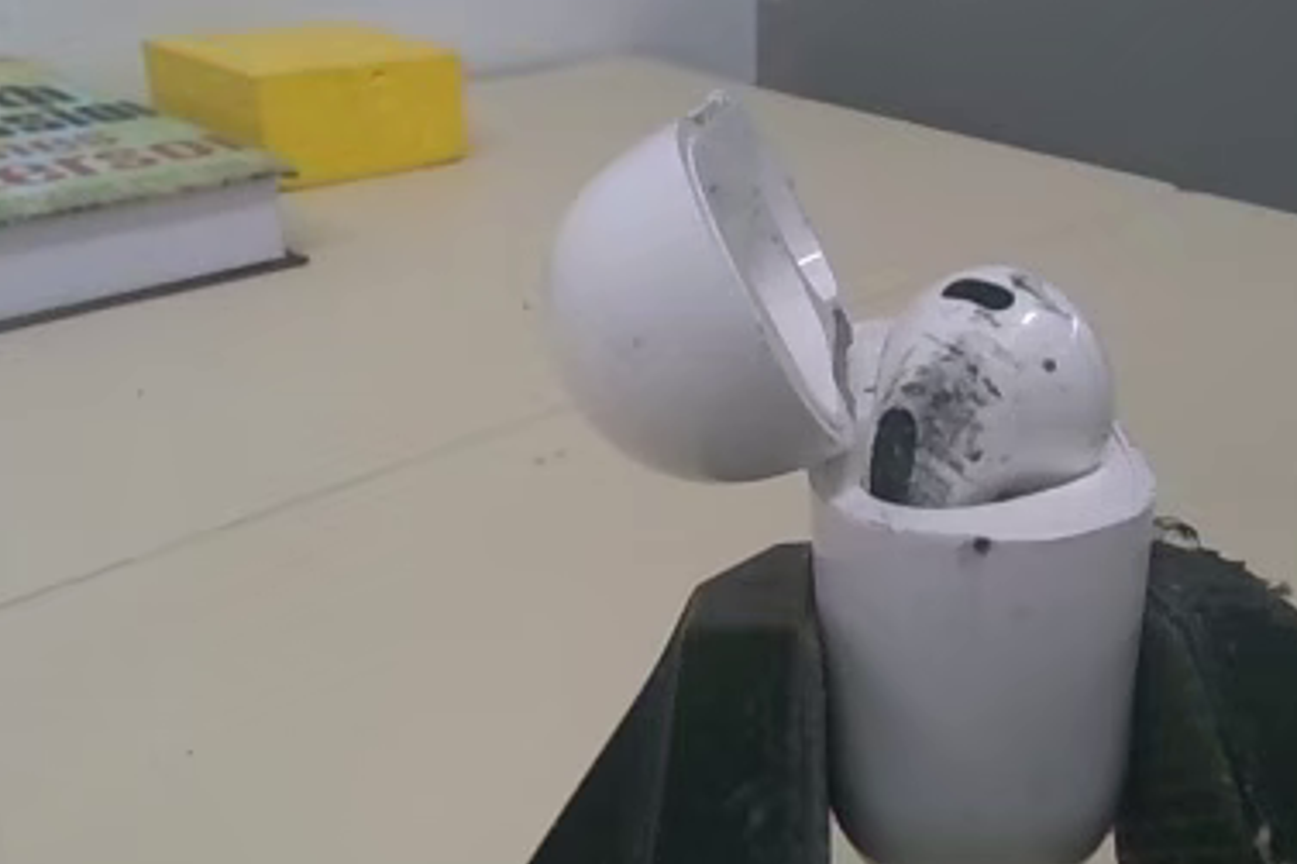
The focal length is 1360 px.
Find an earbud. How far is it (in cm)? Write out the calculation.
Position in the image: (995, 380)
Edge pixels: (879, 388), (1109, 388)
Size in pixels = 1109 - 879 = 230 px
Real size: about 1.3 cm
Distance = focal length * real size / size in pixels = 1360 * 1.3 / 230 = 7.7 cm
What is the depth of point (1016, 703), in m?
0.075
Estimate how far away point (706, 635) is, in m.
0.076
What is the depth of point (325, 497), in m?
0.315
